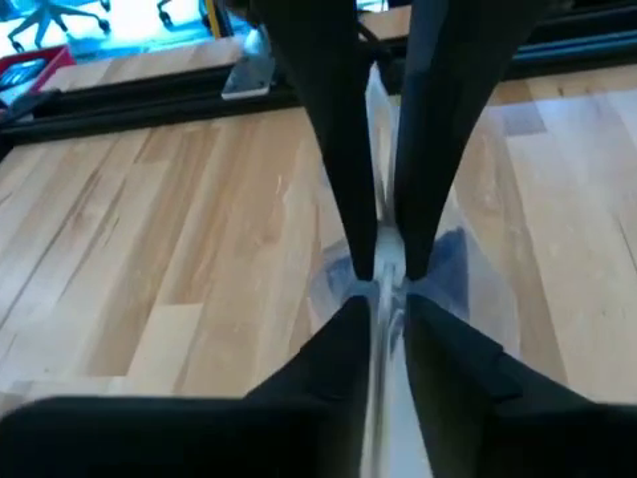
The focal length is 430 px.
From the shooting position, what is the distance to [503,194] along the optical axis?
0.305 m

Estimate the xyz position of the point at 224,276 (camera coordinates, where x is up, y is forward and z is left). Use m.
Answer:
(-0.028, 0.318, 0.068)

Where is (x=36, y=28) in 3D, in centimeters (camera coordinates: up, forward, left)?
(140.3, 292.8, 187.8)

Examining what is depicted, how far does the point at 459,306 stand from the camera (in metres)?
0.258

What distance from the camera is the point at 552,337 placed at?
0.761ft

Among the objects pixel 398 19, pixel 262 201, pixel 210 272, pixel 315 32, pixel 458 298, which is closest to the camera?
pixel 315 32

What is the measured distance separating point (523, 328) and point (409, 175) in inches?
7.20

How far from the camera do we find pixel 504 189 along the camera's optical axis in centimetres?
30.8

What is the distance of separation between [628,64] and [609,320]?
260mm

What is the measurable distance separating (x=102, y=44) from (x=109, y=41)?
43mm

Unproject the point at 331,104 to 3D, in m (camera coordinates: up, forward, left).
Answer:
(0.029, 0.092, -0.003)

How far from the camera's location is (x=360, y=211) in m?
0.104

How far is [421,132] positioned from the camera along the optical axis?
0.304 feet

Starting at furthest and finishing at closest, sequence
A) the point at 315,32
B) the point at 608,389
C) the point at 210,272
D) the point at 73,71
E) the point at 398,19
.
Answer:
the point at 73,71, the point at 398,19, the point at 210,272, the point at 608,389, the point at 315,32

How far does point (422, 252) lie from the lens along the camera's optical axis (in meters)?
0.108

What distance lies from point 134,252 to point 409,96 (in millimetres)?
315

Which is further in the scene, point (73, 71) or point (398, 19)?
point (73, 71)

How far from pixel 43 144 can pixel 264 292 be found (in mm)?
393

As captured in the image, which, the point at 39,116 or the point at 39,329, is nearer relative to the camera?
the point at 39,329

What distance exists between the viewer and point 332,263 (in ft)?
0.991

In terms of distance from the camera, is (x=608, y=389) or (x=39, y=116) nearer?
(x=608, y=389)

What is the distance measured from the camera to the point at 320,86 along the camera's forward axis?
0.090 meters

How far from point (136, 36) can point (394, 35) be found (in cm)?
269.6
